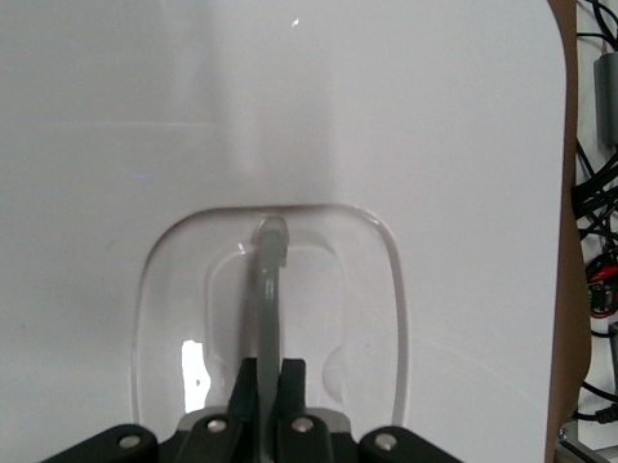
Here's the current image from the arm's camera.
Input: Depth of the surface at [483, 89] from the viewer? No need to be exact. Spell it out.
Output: Eighteen centimetres
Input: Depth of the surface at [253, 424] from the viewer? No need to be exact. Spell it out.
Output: Thirteen centimetres
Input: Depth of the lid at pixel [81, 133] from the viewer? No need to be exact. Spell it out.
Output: Fifteen centimetres
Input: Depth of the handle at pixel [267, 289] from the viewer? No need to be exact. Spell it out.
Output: Fifteen centimetres
